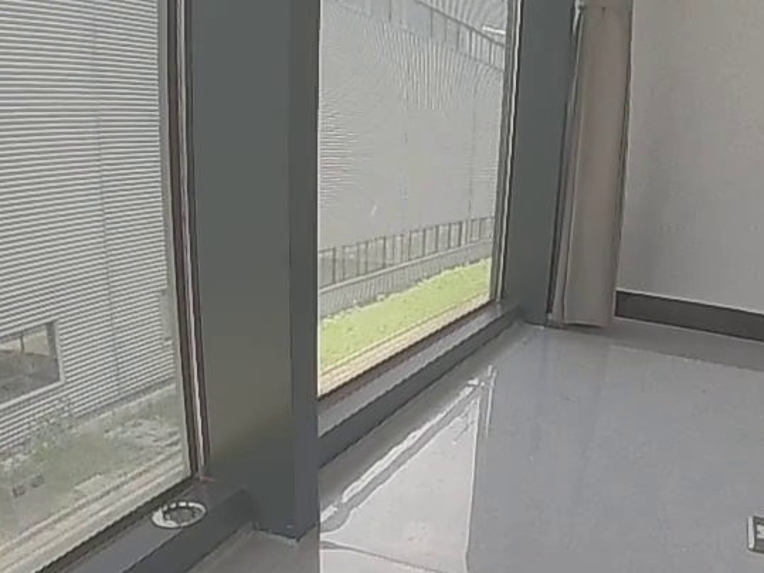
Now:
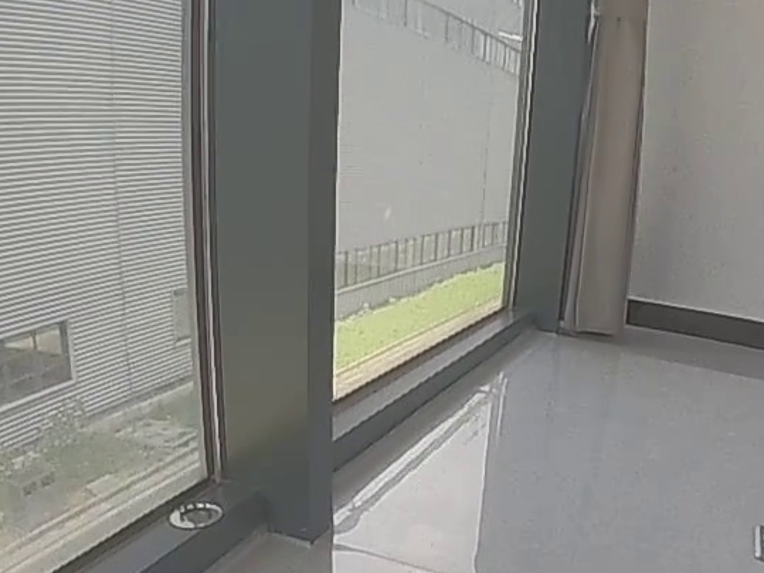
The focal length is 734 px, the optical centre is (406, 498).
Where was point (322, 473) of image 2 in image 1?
[308, 469]
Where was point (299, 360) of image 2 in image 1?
[282, 358]
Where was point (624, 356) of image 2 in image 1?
[613, 348]
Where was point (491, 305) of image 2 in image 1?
[478, 299]
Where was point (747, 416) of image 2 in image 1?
[739, 408]
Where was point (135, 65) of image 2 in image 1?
[115, 62]
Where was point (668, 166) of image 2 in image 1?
[656, 159]
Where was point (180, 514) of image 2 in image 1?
[162, 513]
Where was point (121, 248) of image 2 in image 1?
[103, 247]
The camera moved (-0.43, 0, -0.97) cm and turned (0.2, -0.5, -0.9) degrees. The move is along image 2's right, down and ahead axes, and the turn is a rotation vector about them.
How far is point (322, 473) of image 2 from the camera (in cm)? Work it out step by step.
In image 1: (308, 469)
Lens distortion: small
Without the rotation = (308, 469) rotated by (-0.2, 0.5, 0.9) degrees = (315, 470)
Shift in x = 315 − 322 = -7 px, too small to triangulate
Estimated depth ≈ 100.7 cm
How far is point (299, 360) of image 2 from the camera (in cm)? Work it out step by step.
In image 1: (282, 358)
Lens distortion: small
Without the rotation = (282, 358) rotated by (-0.2, 0.5, 0.9) degrees = (291, 359)
Shift in x = 291 − 299 = -8 px, too small to triangulate
Estimated depth ≈ 91.1 cm
